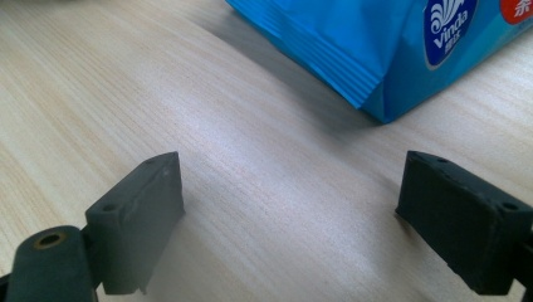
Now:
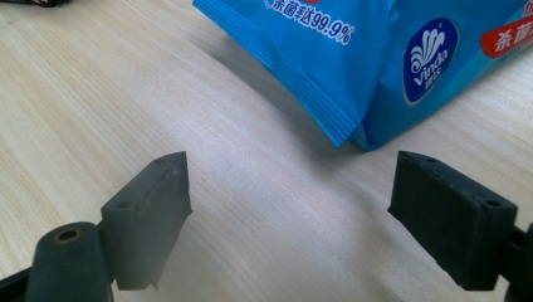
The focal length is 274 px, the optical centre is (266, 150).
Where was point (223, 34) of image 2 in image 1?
[224, 12]
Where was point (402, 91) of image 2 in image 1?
[423, 51]
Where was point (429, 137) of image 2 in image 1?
[447, 110]
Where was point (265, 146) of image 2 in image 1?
[273, 121]
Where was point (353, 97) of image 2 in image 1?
[374, 51]
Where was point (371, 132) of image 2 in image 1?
[389, 100]
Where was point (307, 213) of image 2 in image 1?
[321, 188]
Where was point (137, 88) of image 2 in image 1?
[133, 65]
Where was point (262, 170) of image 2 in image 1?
[270, 145]
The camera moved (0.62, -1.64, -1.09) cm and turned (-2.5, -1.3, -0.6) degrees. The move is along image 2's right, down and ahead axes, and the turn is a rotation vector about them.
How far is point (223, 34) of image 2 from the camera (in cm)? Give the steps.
In image 1: (224, 12)
Lens distortion: small
Without the rotation = (224, 12) rotated by (2.5, 1.3, 0.6) degrees = (231, -3)
Parallax in y = -3 − 34 = -37 px
Pixels from centre = -3 − 150 = -153 px
Depth = (focal length × move down − pixels from centre × move ahead) / parallax = (274 × (-1.64) − (-153) × (-1.09)) / (-37) = (-449.36 − 166.77) / (-37) = -616.13 / (-37) = 16.7 cm
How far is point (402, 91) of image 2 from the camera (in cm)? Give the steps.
In image 1: (423, 51)
Lens distortion: small
Without the rotation = (423, 51) rotated by (2.5, 1.3, 0.6) degrees = (435, 38)
Parallax in y = 38 − 91 = -53 px
Pixels from centre = 38 − 150 = -112 px
Depth = (focal length × move down − pixels from centre × move ahead) / parallax = (274 × (-1.64) − (-112) × (-1.09)) / (-53) = (-449.36 − 122.08) / (-53) = -571.44 / (-53) = 10.8 cm
